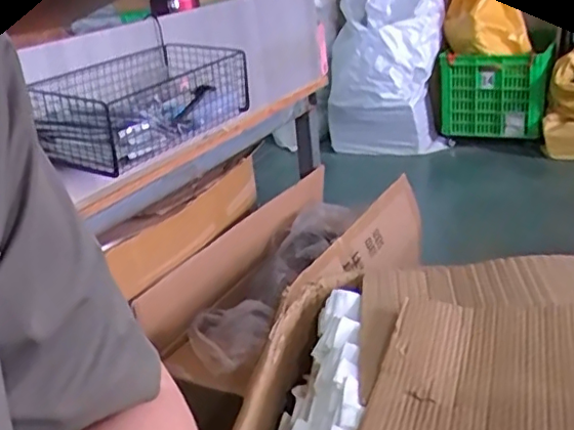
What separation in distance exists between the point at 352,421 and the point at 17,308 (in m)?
0.402

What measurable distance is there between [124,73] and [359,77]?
1957 mm

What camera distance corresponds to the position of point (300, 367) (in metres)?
0.812

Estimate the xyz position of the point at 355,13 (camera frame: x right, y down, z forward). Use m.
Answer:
(0.300, -0.887, 2.693)

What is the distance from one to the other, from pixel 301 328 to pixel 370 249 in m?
0.351

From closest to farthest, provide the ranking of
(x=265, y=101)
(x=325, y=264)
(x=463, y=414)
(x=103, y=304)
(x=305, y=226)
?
(x=103, y=304), (x=463, y=414), (x=325, y=264), (x=265, y=101), (x=305, y=226)

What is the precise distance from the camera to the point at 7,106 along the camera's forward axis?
23.3 cm

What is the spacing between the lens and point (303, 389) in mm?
752

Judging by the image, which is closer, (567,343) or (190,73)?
(567,343)

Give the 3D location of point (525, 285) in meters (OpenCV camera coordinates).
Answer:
(0.289, 0.085, 0.741)

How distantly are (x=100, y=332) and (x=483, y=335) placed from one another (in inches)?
20.43

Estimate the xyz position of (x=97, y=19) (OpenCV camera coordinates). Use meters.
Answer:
(-0.311, -0.321, 1.005)

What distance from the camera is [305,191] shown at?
1315 mm

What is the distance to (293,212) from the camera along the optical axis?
4.364ft

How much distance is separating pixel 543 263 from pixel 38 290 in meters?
0.660

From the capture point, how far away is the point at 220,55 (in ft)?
2.815

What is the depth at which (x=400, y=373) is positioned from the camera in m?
0.616

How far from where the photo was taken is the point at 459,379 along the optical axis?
2.050 ft

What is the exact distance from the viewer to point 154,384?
12.22 inches

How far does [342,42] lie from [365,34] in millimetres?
122

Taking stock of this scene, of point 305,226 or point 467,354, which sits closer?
point 467,354

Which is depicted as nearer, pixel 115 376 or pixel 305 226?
pixel 115 376

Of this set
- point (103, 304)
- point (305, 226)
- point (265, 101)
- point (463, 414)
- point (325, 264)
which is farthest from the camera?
point (305, 226)
